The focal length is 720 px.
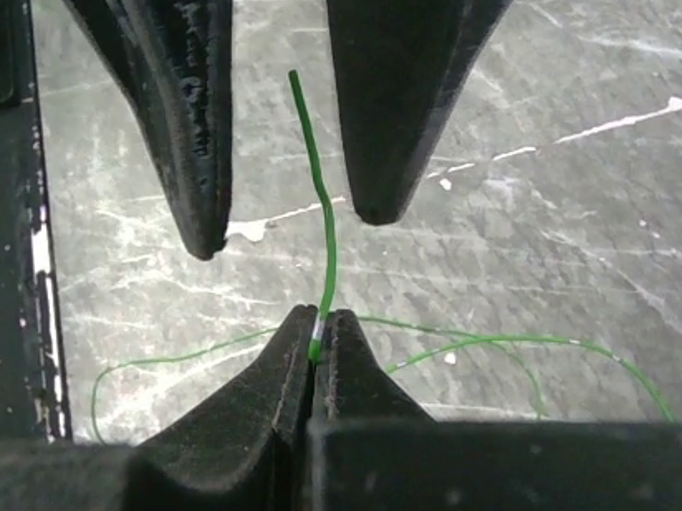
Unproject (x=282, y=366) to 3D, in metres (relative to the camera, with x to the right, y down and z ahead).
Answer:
(-0.009, 0.017, 0.110)

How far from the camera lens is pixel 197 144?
105mm

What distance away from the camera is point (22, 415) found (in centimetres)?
42.7

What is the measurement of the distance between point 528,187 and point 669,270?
3.80 inches

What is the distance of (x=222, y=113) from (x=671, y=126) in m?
0.426

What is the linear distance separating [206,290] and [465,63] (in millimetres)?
355

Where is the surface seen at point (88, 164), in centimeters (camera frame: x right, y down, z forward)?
(-17.2, -6.2, 48.9)

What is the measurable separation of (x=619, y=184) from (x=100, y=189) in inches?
13.29

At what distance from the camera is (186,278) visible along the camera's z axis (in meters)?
0.451

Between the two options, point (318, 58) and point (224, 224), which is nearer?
point (224, 224)

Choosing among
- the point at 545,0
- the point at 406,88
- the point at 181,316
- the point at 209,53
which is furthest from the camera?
the point at 545,0

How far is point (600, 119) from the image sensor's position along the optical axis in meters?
0.463

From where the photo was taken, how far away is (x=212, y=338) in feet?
1.426

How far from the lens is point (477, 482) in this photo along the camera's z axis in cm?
3.3

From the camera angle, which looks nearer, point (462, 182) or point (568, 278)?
point (568, 278)

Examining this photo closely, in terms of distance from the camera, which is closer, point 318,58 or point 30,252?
point 30,252

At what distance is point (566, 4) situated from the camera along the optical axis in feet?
1.639

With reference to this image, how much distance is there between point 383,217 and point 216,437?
6.5 centimetres

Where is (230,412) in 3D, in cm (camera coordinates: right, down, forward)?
(-1.4, 2.0, 9.2)

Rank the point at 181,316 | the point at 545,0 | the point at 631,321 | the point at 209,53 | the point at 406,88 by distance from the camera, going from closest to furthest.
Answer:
1. the point at 209,53
2. the point at 406,88
3. the point at 631,321
4. the point at 181,316
5. the point at 545,0

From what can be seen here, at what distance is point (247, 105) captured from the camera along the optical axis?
0.494 m

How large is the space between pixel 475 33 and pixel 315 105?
389 millimetres

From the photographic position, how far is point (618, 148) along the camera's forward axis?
455 millimetres
